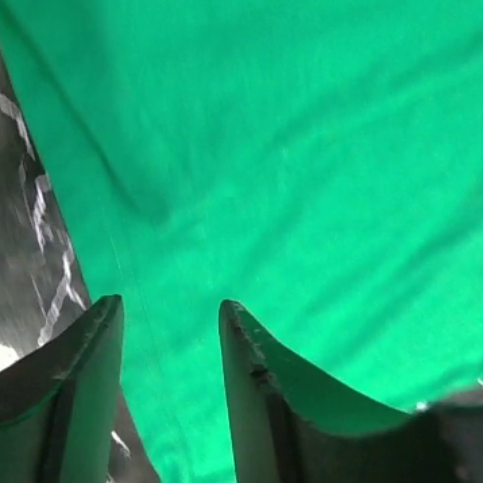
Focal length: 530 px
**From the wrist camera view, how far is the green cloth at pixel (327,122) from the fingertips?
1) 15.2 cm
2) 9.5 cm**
2)

